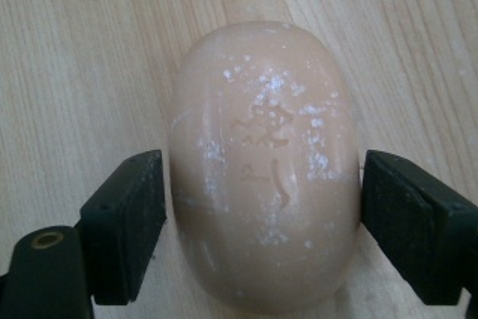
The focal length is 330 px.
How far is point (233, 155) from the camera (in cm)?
9.0
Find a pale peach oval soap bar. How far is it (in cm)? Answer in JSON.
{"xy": [265, 166], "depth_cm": 8.9}
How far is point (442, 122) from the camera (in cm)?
11.4
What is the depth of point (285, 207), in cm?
8.8
